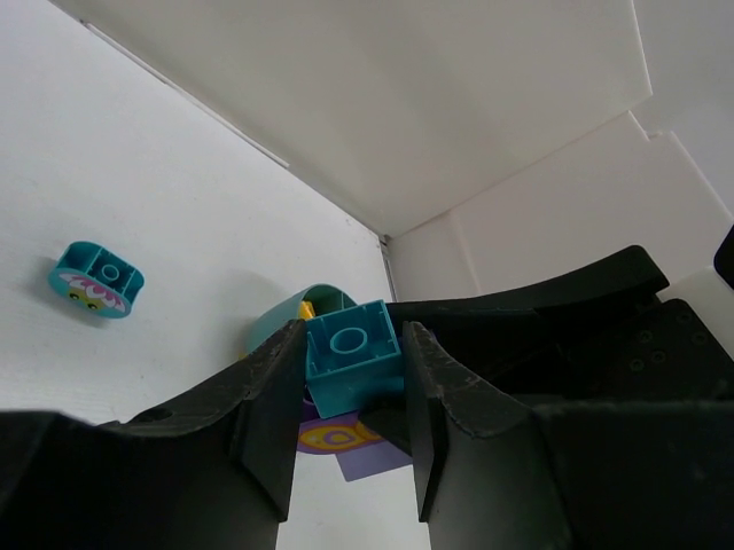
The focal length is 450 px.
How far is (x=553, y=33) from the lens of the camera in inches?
25.16

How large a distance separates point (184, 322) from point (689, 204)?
74.7 cm

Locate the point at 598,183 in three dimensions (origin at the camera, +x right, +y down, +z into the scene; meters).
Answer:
(0.403, -0.173, 0.789)

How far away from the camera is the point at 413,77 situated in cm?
66.7

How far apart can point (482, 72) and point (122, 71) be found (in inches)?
19.35

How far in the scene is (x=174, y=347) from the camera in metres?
0.418

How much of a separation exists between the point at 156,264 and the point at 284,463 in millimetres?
386

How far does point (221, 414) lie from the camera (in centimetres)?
7.4

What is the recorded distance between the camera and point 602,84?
2.395ft

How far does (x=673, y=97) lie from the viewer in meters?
0.777

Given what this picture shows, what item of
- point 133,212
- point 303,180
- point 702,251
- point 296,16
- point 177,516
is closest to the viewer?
point 177,516

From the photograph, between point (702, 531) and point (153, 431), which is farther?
point (153, 431)

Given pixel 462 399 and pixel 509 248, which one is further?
pixel 509 248

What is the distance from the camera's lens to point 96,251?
347 millimetres

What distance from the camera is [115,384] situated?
14.08 inches

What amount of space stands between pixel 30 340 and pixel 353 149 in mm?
571

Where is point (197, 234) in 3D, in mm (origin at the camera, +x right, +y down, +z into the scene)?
(-194, -53, 504)

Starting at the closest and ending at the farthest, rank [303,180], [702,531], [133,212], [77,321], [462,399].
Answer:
[702,531], [462,399], [77,321], [133,212], [303,180]

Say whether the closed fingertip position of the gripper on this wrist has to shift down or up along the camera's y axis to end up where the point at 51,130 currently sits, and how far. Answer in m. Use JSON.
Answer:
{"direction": "up", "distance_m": 0.155}

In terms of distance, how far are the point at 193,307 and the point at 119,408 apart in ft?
0.423

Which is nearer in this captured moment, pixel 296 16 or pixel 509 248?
pixel 296 16

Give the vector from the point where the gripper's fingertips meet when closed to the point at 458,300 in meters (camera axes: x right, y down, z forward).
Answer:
(0.041, -0.008, 0.031)

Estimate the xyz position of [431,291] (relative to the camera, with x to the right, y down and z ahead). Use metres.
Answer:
(0.124, 0.020, 0.910)

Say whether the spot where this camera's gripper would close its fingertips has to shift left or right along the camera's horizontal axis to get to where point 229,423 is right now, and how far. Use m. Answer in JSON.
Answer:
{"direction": "left", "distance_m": 0.017}

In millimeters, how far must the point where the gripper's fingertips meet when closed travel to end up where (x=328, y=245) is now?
602

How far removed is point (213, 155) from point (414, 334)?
0.545m

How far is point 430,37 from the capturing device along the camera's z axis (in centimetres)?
61.5
